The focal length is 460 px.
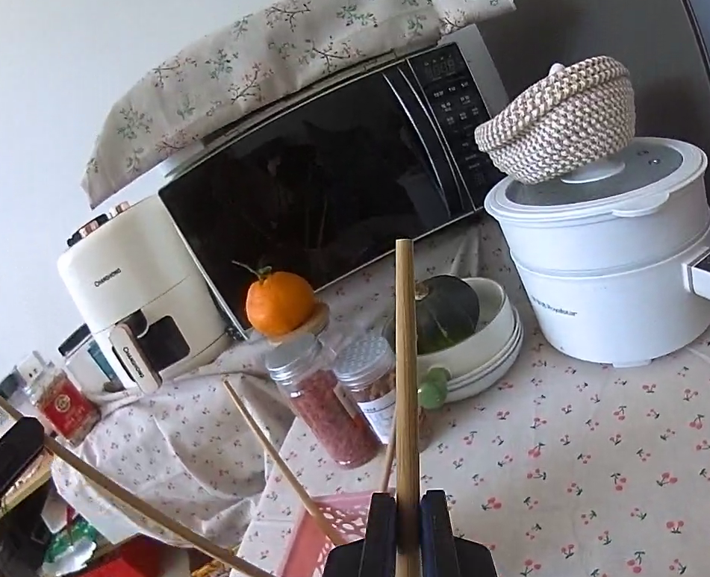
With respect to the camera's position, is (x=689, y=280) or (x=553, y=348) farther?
(x=553, y=348)

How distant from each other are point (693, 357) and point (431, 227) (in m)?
0.385

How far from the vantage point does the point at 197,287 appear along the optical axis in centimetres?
72.0

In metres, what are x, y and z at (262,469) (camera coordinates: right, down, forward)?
(-0.161, 0.295, 0.717)

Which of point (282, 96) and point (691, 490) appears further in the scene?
point (282, 96)

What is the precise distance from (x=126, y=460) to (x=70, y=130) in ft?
2.236

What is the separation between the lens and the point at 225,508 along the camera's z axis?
0.710 m

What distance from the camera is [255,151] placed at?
577mm

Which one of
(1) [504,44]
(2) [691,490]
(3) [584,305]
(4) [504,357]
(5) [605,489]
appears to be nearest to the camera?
(2) [691,490]

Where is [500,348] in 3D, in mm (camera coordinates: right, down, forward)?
(149, 59, 455)

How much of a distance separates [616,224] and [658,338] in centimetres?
12.8

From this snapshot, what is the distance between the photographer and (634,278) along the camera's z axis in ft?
1.116

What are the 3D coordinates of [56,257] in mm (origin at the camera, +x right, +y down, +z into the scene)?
(-668, -106, 879)

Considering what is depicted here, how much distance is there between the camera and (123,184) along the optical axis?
0.515m

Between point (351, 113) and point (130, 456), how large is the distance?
63.0cm

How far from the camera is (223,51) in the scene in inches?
20.31

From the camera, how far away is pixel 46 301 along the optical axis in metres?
0.899

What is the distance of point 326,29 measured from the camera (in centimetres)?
52.5

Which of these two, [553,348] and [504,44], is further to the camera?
[504,44]

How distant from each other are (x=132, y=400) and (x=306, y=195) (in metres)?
0.448

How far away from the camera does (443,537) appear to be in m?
0.087

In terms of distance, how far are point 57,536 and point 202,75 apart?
971 millimetres

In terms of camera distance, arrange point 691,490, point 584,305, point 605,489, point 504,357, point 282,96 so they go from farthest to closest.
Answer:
1. point 282,96
2. point 504,357
3. point 584,305
4. point 605,489
5. point 691,490
